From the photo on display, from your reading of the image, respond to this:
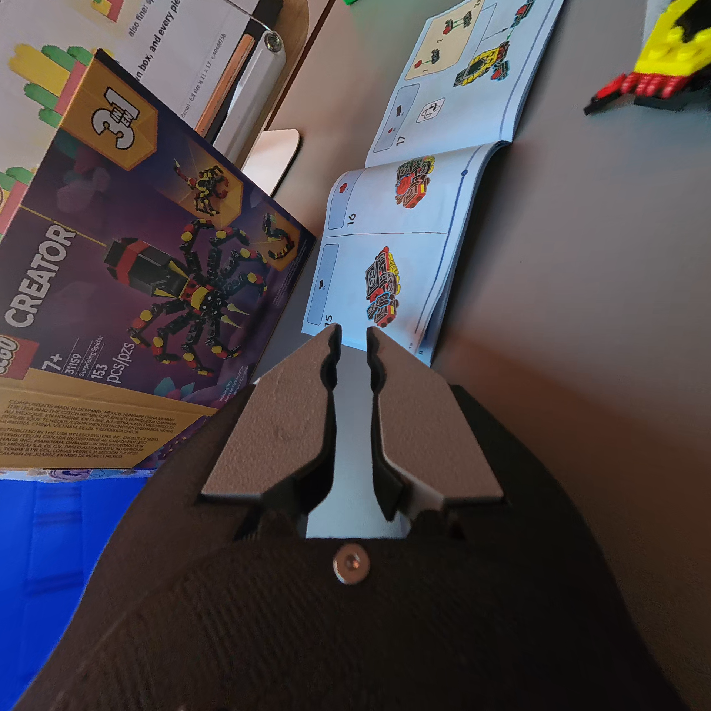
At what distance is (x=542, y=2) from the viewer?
17.2 centimetres

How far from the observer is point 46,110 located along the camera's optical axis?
19.3cm

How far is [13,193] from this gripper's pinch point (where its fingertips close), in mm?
243

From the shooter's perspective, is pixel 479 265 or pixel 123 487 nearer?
pixel 479 265

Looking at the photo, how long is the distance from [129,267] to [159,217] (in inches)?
1.23

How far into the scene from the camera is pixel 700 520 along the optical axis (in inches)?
3.38

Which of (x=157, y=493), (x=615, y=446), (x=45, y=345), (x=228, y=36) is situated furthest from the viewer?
(x=228, y=36)

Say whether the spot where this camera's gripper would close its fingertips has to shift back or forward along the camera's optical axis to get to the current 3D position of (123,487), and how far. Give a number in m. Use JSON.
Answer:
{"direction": "forward", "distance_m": 0.101}

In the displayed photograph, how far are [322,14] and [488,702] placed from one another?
57.1 centimetres

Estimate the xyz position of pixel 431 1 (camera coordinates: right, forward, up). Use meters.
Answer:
(0.061, 0.238, 0.282)

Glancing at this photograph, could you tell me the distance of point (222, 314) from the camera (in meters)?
0.200

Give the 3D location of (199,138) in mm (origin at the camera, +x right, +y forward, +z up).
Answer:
(-85, 162, 118)

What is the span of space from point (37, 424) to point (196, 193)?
148mm

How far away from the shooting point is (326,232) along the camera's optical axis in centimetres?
20.7

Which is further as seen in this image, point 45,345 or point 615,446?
point 45,345

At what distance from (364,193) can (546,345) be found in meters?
0.136

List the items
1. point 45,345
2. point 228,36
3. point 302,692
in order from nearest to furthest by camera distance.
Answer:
point 302,692 < point 45,345 < point 228,36

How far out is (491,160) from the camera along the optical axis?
0.163 m

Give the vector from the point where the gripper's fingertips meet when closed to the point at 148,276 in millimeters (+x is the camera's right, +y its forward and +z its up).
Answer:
(-114, 13, 29)

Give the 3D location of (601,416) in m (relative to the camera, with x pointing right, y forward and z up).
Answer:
(0.087, 0.106, -0.022)

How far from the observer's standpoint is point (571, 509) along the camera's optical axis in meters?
0.061

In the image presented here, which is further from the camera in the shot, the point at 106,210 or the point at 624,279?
the point at 106,210

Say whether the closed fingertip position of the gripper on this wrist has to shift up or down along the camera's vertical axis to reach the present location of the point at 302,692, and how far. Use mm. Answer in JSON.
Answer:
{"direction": "down", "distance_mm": 58}

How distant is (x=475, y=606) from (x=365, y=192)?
7.77 inches

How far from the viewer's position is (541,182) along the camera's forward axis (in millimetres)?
143

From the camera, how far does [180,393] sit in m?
0.198

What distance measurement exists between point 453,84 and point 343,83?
14.6 centimetres
